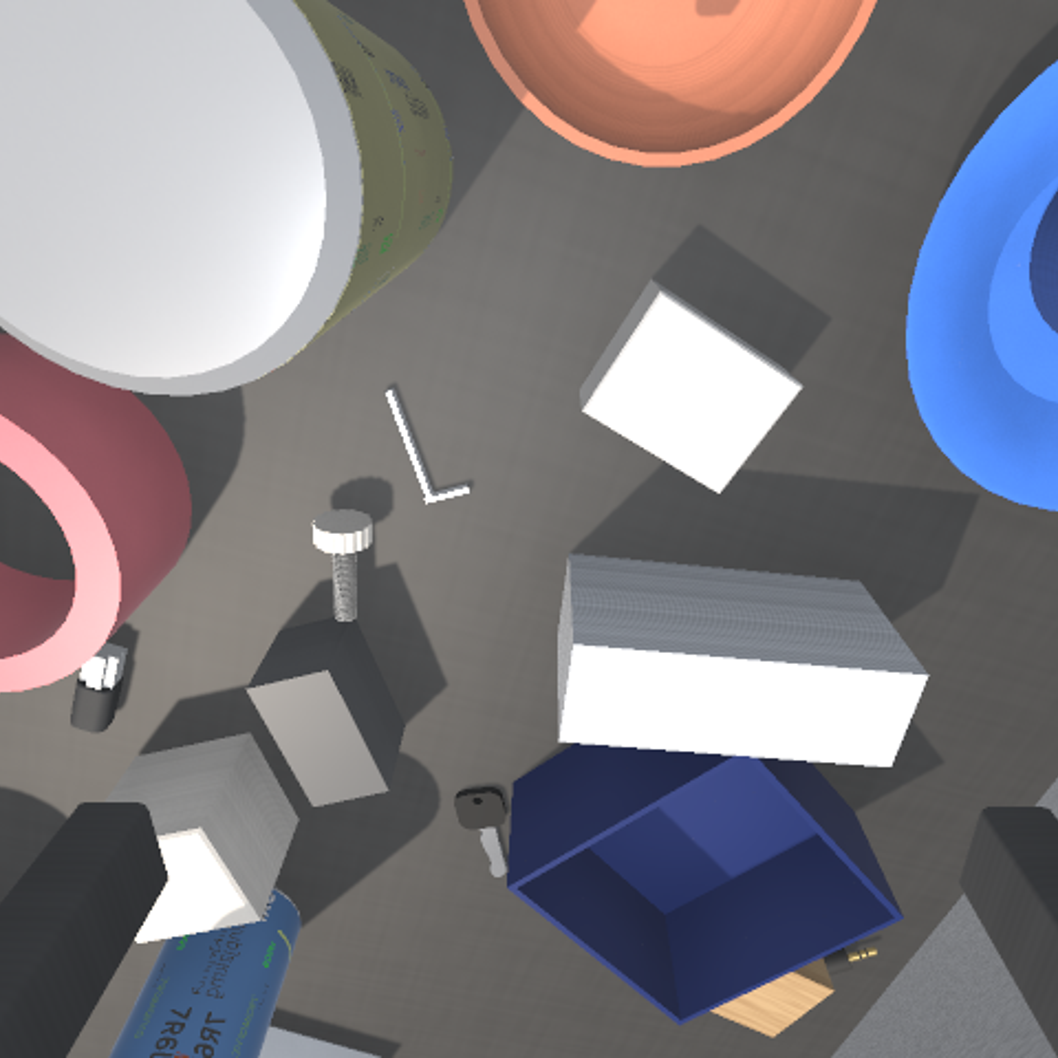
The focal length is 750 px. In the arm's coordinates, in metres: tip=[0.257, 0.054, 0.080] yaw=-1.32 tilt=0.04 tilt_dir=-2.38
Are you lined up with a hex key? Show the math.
Hex key: pixel (415, 455)
Going straight down, the gripper lands at: (554, 418)
Error right in the picture ≈ -0.045 m
Error up in the picture ≈ -0.012 m
Picture right, in the arm's axes = (cos(yaw), sin(yaw)) = (cos(-1.32), sin(-1.32)) = (0.248, -0.969)
Picture up, in the arm's axes = (-sin(yaw), cos(yaw)) = (0.969, 0.248)
Move = error right × picture right + error up × picture up = -0.045 × (0.248, -0.969) + (-0.012) × (0.969, 0.248) = (-0.023, 0.041) m
New position = tip + move = (0.257, 0.054) + (-0.023, 0.041) = (0.234, 0.095) m
Length of the move = √((-0.023)² + 0.041²) = 0.047 m
Lined up (within 0.02 m)? 0.047 ≥ 0.02, so no
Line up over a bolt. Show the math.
Bolt: pixel (342, 541)
Going straight down, the gripper lands at: (554, 418)
Error right in the picture ≈ -0.069 m
Error up in the picture ≈ -0.035 m
Picture right, in the arm's axes = (cos(yaw), sin(yaw)) = (cos(-1.32), sin(-1.32)) = (0.248, -0.969)
Picture up, in the arm's axes = (-sin(yaw), cos(yaw)) = (0.969, 0.248)
Move = error right × picture right + error up × picture up = -0.069 × (0.248, -0.969) + (-0.035) × (0.969, 0.248) = (-0.051, 0.058) m
New position = tip + move = (0.257, 0.054) + (-0.051, 0.058) = (0.206, 0.112) m
Length of the move = √((-0.051)² + 0.058²) = 0.077 m
Already lined up (within 0.02 m)? 0.077 ≥ 0.02, so no
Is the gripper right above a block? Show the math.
Block: pixel (686, 389)
Going straight down, the gripper lands at: (554, 418)
Error right in the picture ≈ 0.038 m
Error up in the picture ≈ 0.017 m
Picture right, in the arm's axes = (cos(yaw), sin(yaw)) = (cos(-1.32), sin(-1.32)) = (0.248, -0.969)
Picture up, in the arm's axes = (-sin(yaw), cos(yaw)) = (0.969, 0.248)
Move = error right × picture right + error up × picture up = 0.038 × (0.248, -0.969) + 0.017 × (0.969, 0.248) = (0.026, -0.033) m
New position = tip + move = (0.257, 0.054) + (0.026, -0.033) = (0.283, 0.021) m
Length of the move = √(0.026² + (-0.033)²) = 0.042 m
Lined up (within 0.02 m)? 0.042 ≥ 0.02, so no
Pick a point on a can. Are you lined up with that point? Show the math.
Can: pixel (159, 173)
Going straight down, the gripper lands at: (554, 418)
Error right in the picture ≈ -0.054 m
Error up in the picture ≈ 0.075 m
Picture right, in the arm's axes = (cos(yaw), sin(yaw)) = (cos(-1.32), sin(-1.32)) = (0.248, -0.969)
Picture up, in the arm's axes = (-sin(yaw), cos(yaw)) = (0.969, 0.248)
Move = error right × picture right + error up × picture up = -0.054 × (0.248, -0.969) + 0.075 × (0.969, 0.248) = (0.059, 0.071) m
New position = tip + move = (0.257, 0.054) + (0.059, 0.071) = (0.316, 0.125) m
Length of the move = √(0.059² + 0.071²) = 0.092 m
Lined up (within 0.02 m)? 0.092 ≥ 0.02, so no
